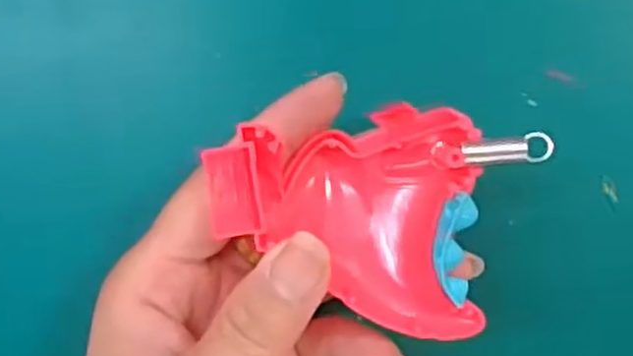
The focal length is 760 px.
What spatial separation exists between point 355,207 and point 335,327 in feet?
0.120

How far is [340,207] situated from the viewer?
0.209 metres

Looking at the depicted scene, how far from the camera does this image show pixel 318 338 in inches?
8.74

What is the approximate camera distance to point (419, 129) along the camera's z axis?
7.96 inches

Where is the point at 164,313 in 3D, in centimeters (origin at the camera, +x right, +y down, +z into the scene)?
(-4.2, 3.7, 20.5)

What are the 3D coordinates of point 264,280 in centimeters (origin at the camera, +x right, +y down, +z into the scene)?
(-1.3, 2.6, 18.9)

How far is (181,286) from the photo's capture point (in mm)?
207

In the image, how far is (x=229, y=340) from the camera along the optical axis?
0.187 m

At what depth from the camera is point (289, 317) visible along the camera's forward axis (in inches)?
7.38

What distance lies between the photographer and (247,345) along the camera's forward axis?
0.186 metres

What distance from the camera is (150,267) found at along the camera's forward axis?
0.205 metres

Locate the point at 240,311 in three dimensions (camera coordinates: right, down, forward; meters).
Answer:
(-0.019, 0.034, 0.189)

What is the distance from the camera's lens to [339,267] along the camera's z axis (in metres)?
0.201
